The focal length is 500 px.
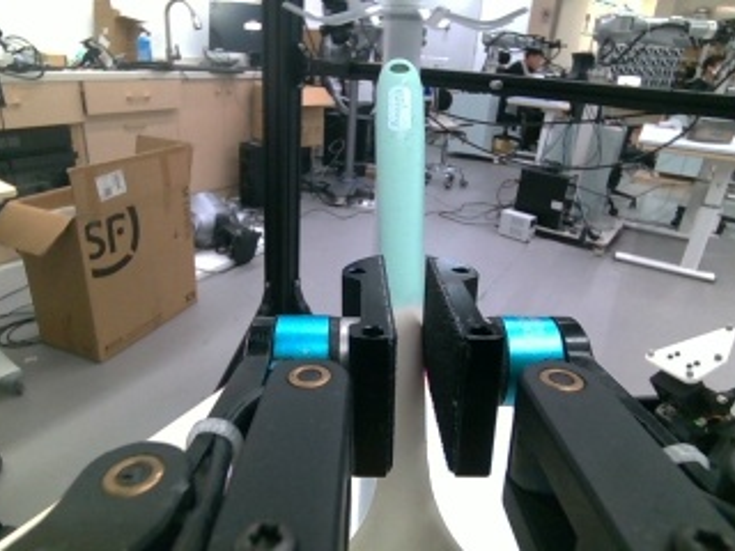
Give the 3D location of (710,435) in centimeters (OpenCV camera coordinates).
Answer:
(28.1, 13.1, 41.1)

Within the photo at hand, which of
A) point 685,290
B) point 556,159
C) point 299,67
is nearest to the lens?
point 299,67

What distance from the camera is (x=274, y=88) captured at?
1.277 m

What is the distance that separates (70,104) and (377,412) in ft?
9.237

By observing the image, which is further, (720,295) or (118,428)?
(720,295)

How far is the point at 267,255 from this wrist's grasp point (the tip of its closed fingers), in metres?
1.406

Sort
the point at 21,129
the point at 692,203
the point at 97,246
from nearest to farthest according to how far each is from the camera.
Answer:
1. the point at 97,246
2. the point at 21,129
3. the point at 692,203

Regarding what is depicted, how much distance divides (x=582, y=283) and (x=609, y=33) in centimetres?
164.1

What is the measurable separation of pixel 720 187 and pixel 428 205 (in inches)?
68.19

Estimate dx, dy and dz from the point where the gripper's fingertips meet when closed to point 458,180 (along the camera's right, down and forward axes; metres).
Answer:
(0.759, -0.816, 4.140)

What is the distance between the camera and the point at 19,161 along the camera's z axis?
222.6 centimetres

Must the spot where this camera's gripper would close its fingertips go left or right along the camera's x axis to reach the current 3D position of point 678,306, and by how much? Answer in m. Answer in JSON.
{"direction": "right", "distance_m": 1.476}

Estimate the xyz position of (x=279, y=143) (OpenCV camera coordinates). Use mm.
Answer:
(-239, -356, 1339)

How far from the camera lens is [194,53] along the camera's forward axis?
127.08 inches

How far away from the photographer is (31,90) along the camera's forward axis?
2195 mm

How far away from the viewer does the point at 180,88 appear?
2.802m

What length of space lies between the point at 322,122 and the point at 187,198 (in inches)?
77.04

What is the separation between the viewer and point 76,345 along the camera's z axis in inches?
65.64

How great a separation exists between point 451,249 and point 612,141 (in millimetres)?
1244

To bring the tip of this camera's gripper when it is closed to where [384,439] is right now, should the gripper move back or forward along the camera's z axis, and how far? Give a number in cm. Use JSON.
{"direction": "back", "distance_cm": 3.3}

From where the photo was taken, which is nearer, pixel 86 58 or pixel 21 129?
pixel 21 129

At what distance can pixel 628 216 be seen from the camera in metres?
3.564

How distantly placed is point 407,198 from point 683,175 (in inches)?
206.81

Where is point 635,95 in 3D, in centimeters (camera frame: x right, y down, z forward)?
(50.1, -33.8, 94.1)

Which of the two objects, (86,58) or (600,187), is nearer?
(86,58)

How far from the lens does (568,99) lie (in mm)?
1013

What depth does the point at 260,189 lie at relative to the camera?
3.116m
